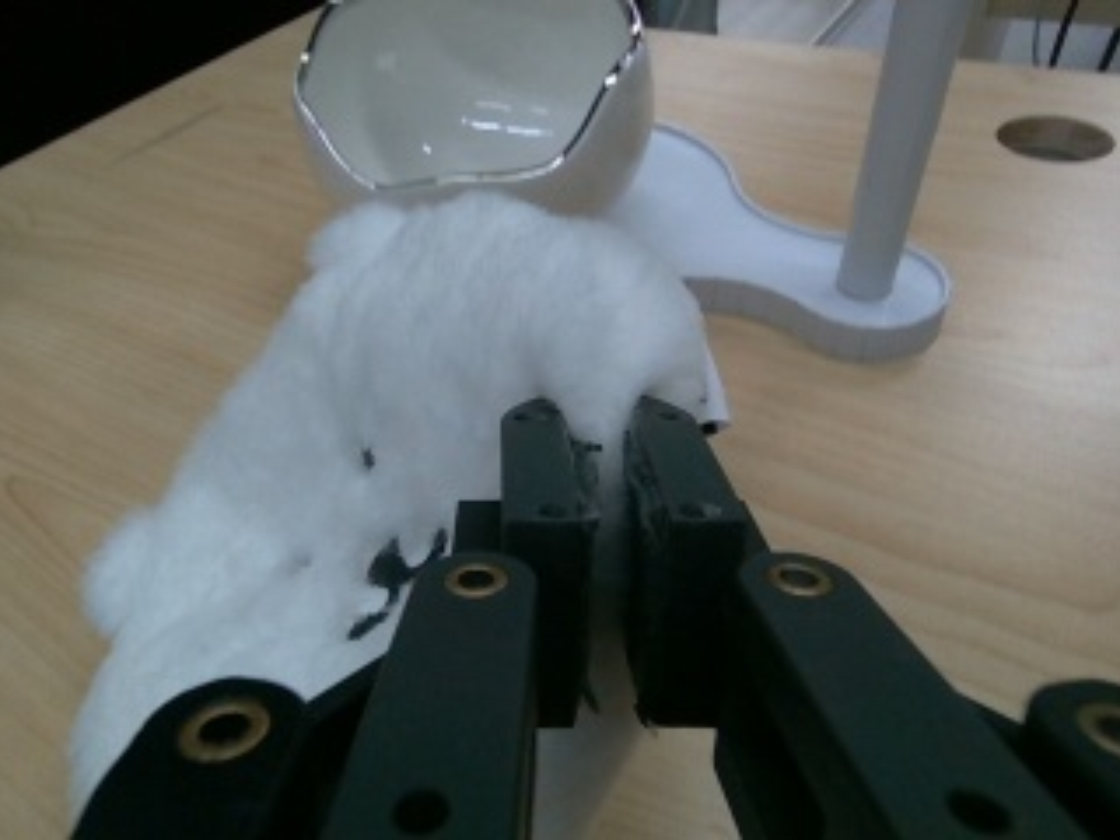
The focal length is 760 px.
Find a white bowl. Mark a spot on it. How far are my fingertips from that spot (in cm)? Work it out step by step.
Where the fingertips would meet: at (590, 463), depth ≈ 11.2 cm
White bowl: at (463, 96), depth ≈ 33.6 cm
Forward = object depth - fingertip depth = 33.6 - 11.2 = 22.4 cm
Right of the fingertips ≈ -3.8 cm
Down from the fingertips ≈ -15.0 cm
Total distance = √(forward² + right² + down²) = √(22.4² + (-3.8)² + (-15.0)²) = 27.2 cm
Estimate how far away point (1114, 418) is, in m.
0.242
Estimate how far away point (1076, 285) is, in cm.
28.9
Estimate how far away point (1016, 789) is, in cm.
4.9
